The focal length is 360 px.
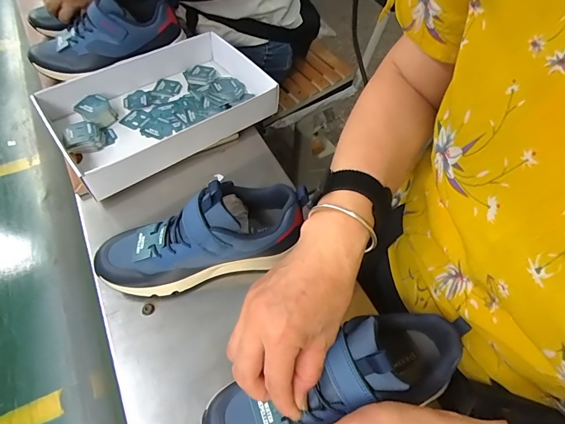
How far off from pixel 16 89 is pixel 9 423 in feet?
1.829

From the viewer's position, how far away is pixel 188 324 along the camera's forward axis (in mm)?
375

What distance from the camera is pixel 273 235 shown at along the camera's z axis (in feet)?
1.182

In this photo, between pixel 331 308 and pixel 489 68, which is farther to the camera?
pixel 331 308

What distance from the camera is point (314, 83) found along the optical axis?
0.864 m

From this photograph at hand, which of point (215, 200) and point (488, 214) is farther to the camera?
point (215, 200)

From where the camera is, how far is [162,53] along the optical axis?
56.5 cm

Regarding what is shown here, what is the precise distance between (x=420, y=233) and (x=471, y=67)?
0.156 m

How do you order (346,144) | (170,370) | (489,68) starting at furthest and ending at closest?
(170,370) > (346,144) > (489,68)

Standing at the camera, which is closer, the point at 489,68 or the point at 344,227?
the point at 489,68

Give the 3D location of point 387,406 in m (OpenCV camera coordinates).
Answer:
(0.071, 0.133, 0.245)

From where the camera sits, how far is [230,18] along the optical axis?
2.263 ft

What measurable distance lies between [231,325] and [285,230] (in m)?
0.115

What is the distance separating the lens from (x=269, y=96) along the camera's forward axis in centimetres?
51.8

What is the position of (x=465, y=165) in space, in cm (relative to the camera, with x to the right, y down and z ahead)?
(11.2, -2.9, 22.0)

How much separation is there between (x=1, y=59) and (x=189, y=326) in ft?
2.249

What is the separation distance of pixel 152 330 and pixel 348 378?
0.694 feet

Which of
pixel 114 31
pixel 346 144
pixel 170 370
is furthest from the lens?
pixel 114 31

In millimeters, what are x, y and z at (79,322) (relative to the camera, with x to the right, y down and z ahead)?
(-225, 122, 398)

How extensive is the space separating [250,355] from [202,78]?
47.7 centimetres

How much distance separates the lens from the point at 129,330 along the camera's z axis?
14.57 inches

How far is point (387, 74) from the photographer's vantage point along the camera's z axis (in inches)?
13.10

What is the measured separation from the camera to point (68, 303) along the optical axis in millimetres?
410
